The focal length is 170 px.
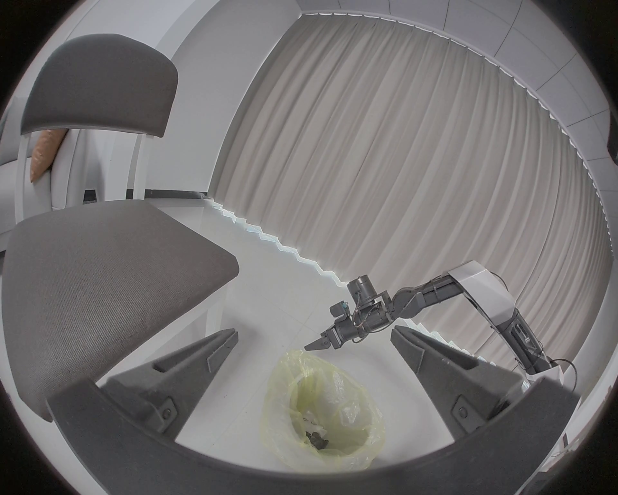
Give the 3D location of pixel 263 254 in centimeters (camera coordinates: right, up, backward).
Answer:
(-37.1, -5.4, -131.0)

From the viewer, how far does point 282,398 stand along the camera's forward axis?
265mm

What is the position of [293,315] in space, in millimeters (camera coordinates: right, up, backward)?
(-85, -358, -836)

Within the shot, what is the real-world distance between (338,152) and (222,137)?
131.3 cm

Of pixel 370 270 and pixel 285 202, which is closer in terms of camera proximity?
pixel 370 270

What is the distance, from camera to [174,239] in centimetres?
24.5

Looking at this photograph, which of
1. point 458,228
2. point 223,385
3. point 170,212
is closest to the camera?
point 223,385

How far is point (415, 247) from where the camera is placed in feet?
3.783

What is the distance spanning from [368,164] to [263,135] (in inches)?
41.53

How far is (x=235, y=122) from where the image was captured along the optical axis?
4.959ft

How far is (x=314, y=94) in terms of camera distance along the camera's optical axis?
47.99 inches

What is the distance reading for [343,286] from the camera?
54.46 inches

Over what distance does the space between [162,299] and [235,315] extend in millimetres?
604

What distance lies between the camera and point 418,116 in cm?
96.8

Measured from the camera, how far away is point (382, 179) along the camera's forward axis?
1182 millimetres

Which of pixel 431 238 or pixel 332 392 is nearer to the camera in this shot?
pixel 332 392

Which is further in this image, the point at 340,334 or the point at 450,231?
the point at 450,231

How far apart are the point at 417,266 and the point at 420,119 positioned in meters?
1.184

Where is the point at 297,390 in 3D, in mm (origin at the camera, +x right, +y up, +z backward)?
(-28, -333, -315)

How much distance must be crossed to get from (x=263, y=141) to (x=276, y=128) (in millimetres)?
172

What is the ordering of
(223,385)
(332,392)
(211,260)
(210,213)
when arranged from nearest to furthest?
(211,260) < (332,392) < (223,385) < (210,213)

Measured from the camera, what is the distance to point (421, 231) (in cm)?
112.2

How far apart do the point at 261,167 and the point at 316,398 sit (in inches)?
68.23
